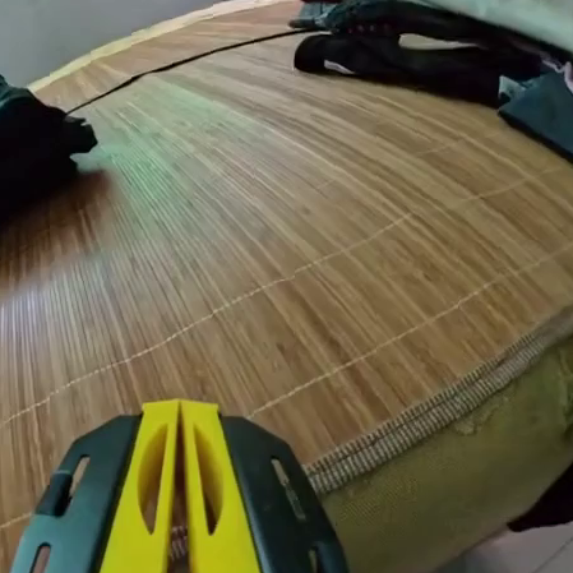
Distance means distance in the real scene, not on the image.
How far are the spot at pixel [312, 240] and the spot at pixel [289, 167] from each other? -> 12.2 centimetres
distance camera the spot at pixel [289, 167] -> 37.9 centimetres
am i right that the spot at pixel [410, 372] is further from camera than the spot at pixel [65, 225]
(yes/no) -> no
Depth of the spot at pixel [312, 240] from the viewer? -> 29.4 centimetres
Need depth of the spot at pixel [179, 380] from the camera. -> 21.3 centimetres
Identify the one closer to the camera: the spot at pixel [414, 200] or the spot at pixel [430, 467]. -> the spot at pixel [430, 467]
